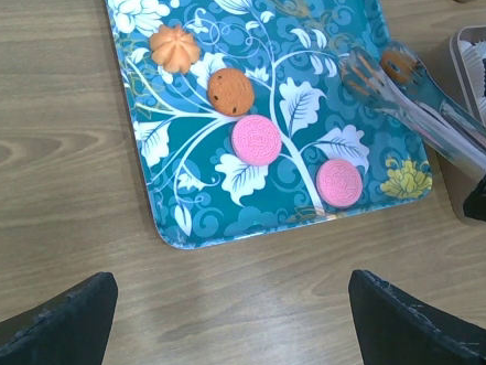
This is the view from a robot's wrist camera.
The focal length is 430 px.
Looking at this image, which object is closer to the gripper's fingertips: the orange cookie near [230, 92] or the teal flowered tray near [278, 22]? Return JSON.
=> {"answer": "orange cookie"}
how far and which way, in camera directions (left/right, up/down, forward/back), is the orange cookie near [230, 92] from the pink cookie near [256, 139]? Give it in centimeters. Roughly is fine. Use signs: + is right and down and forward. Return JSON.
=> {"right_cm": -2, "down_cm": -4, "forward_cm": 0}
